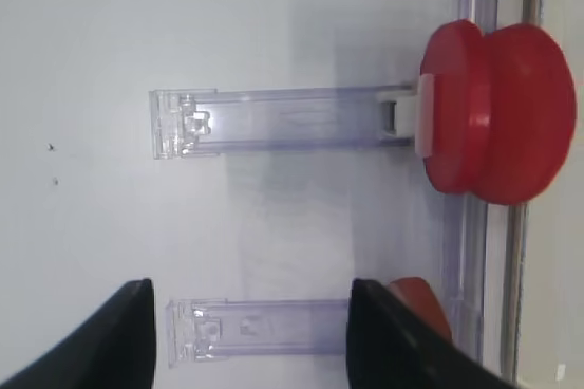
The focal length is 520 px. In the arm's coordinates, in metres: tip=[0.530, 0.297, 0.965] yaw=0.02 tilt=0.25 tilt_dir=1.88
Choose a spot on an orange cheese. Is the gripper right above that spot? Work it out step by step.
Orange cheese: pixel (421, 303)
Where the gripper would land: (268, 184)
Gap right in the image: about 0.073 m
Gap up in the image: about -0.047 m
Image right, in the arm's axes = (cos(yaw), sin(yaw)) = (cos(0.02), sin(0.02)) = (1.000, 0.020)
Image up, in the arm's axes = (-sin(yaw), cos(yaw)) = (-0.020, 1.000)
Move = gap right * image right + gap up * image up = 0.073 * (1.000, 0.020) + (-0.047) * (-0.020, 1.000) = (0.074, -0.046) m
Goal = tip + move = (0.530, 0.297) + (0.074, -0.046) = (0.604, 0.251) m
Length of the move = sqrt(0.074^2 + (-0.046)^2) = 0.087 m
Lined up (within 0.02 m)? 0.087 >= 0.02, so no
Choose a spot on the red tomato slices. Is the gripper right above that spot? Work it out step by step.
Red tomato slices: pixel (494, 110)
Where the gripper would land: (268, 184)
Gap right in the image: about 0.097 m
Gap up in the image: about 0.042 m
Image right, in the arm's axes = (cos(yaw), sin(yaw)) = (cos(0.02), sin(0.02)) = (1.000, 0.020)
Image up, in the arm's axes = (-sin(yaw), cos(yaw)) = (-0.020, 1.000)
Move = gap right * image right + gap up * image up = 0.097 * (1.000, 0.020) + 0.042 * (-0.020, 1.000) = (0.096, 0.044) m
Goal = tip + move = (0.530, 0.297) + (0.096, 0.044) = (0.626, 0.341) m
Length of the move = sqrt(0.096^2 + 0.044^2) = 0.106 m
Lined up (within 0.02 m)? 0.106 >= 0.02, so no
